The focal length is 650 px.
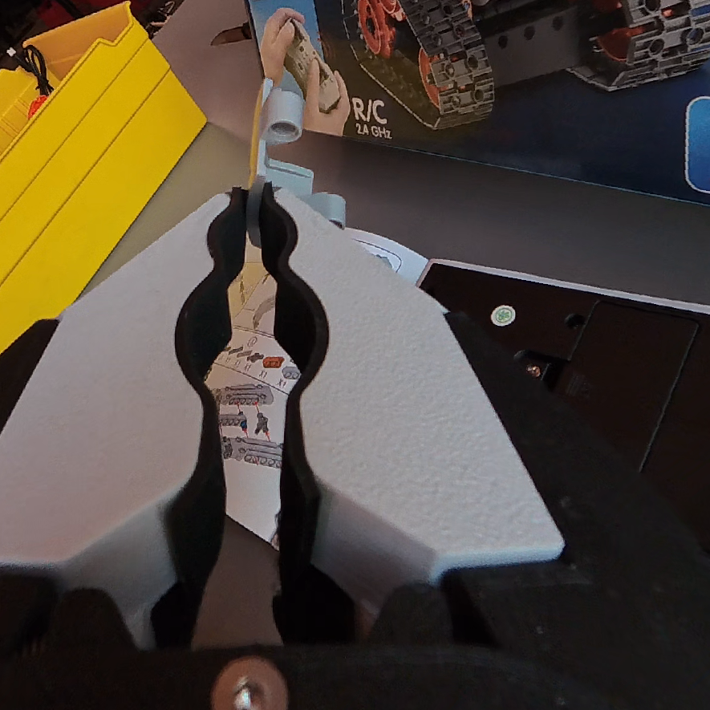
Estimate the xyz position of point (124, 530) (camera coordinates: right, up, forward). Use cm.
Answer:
(-2.4, -1.7, 6.7)

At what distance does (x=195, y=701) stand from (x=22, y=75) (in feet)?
1.988

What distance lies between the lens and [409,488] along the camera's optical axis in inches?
2.99

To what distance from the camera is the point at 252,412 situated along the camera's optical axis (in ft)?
0.834

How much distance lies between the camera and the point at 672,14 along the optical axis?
163 mm

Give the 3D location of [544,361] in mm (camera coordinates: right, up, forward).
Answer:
(51, 1, 195)

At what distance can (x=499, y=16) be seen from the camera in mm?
199

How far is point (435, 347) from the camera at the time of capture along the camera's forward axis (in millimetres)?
94

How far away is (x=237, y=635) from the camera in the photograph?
0.231 metres

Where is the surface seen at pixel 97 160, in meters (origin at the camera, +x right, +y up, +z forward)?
(-0.173, 0.130, 0.394)

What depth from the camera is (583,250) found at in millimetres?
233

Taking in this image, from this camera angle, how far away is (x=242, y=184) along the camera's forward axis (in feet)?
1.247

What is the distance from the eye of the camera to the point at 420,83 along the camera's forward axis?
0.240 metres
